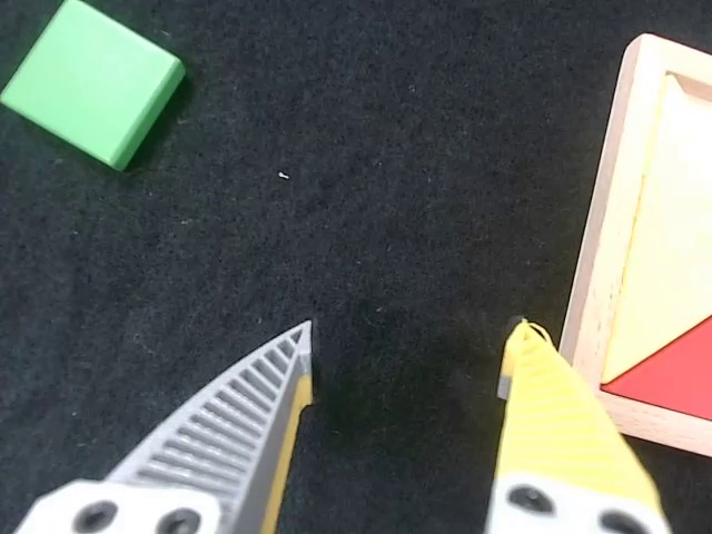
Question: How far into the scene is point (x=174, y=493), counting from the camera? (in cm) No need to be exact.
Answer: Its depth is about 7 cm.

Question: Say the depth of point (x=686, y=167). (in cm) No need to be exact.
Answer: It's roughly 16 cm from the lens.

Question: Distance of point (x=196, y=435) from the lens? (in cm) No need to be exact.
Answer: 9 cm, roughly.

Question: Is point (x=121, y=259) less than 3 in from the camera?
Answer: No.

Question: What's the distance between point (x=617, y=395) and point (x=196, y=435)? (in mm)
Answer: Looks like 122 mm.

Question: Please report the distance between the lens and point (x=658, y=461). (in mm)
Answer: About 152 mm from the camera.

